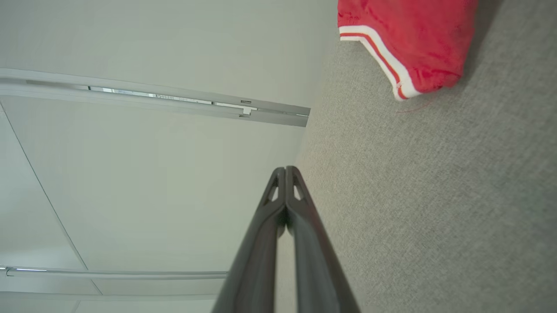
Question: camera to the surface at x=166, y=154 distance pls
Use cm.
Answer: The surface at x=166, y=154 sits about 72 cm away.

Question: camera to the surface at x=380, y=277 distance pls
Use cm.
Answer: The surface at x=380, y=277 sits about 19 cm away.

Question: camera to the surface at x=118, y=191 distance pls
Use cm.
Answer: The surface at x=118, y=191 sits about 77 cm away.

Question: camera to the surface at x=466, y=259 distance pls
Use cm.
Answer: The surface at x=466, y=259 sits about 12 cm away.

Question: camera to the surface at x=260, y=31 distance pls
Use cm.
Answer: The surface at x=260, y=31 sits about 58 cm away.

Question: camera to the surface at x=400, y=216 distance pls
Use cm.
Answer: The surface at x=400, y=216 sits about 17 cm away.

